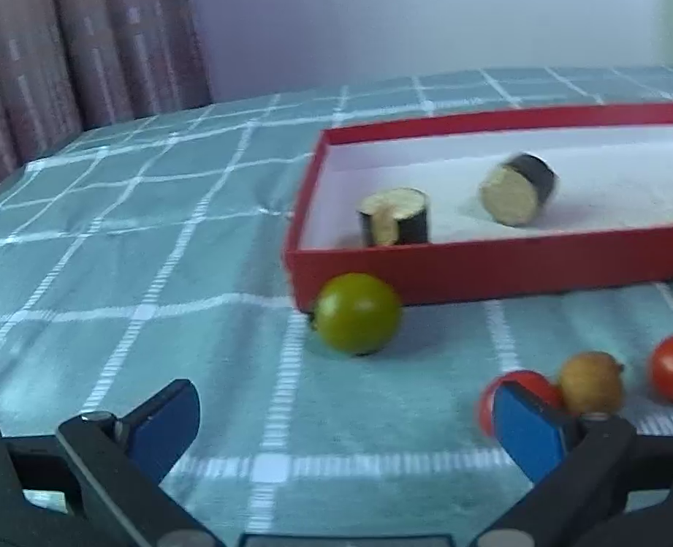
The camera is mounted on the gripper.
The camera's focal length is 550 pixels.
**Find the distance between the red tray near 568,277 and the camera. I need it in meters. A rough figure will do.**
Its depth is about 0.24 m.

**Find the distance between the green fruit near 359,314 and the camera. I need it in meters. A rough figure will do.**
Its depth is about 0.22 m.

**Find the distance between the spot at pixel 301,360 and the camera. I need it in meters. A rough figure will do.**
Its depth is about 0.23 m.

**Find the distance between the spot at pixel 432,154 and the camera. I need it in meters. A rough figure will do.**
Its depth is about 0.40 m.

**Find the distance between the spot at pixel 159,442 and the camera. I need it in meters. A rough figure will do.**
Its depth is about 0.12 m.

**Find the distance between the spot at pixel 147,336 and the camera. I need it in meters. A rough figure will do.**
Its depth is about 0.26 m.

